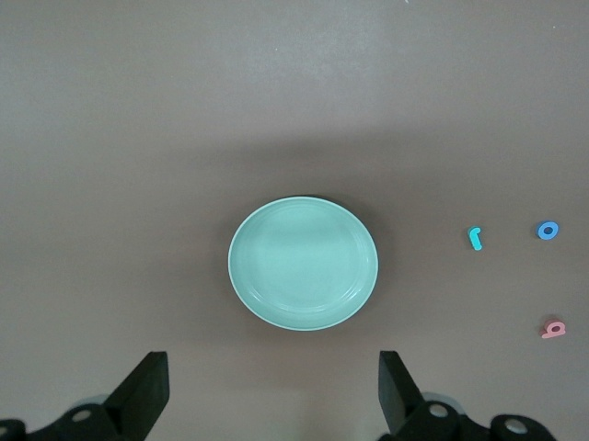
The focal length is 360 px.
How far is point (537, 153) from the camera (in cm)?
43.1
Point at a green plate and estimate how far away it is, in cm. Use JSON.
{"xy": [304, 259], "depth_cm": 49.2}
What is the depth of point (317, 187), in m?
0.461
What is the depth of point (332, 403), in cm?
58.4
